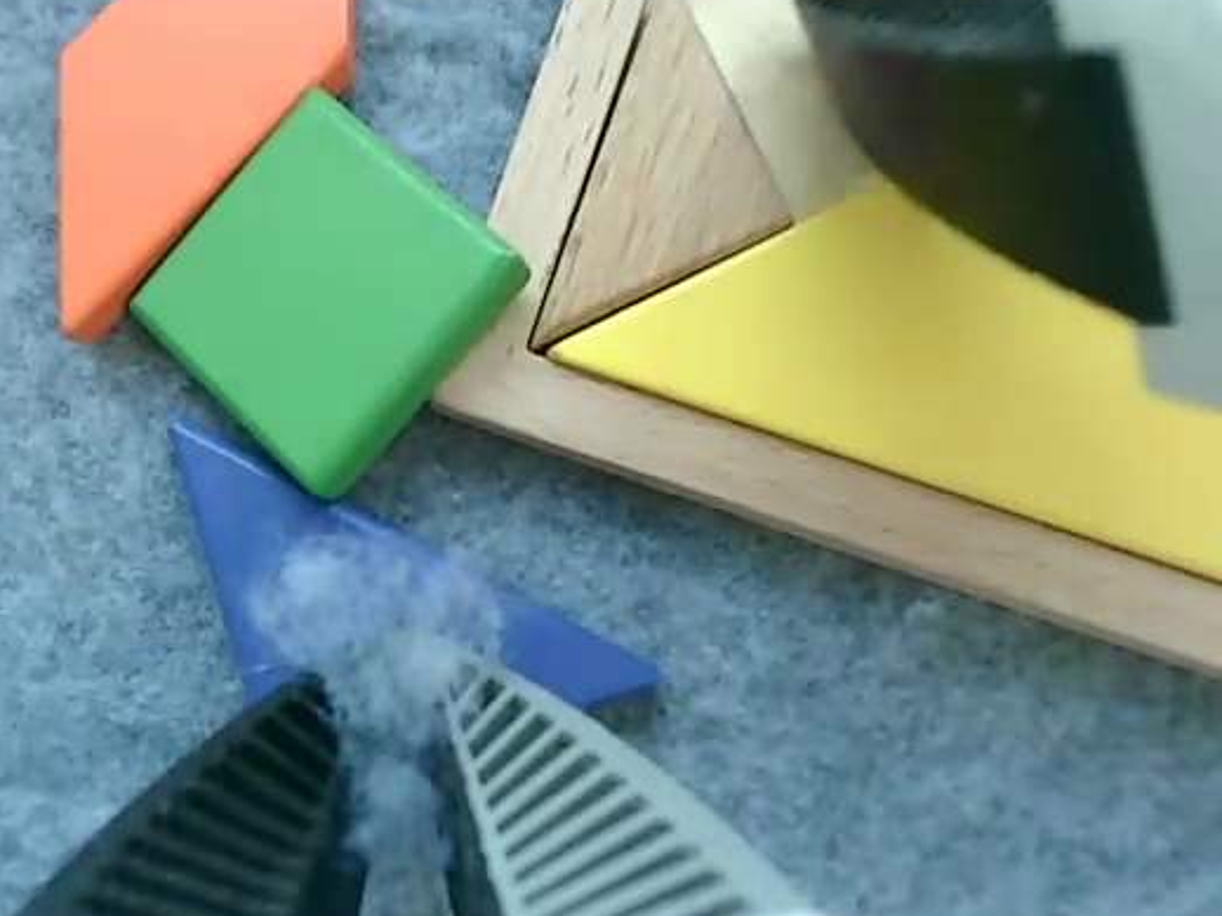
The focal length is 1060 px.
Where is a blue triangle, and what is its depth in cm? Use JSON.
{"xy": [250, 512], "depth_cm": 12.4}
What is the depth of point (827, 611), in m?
0.13
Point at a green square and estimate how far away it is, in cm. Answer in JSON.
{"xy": [335, 283], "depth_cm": 11.9}
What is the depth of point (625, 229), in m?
0.12
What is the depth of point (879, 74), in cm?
10.4
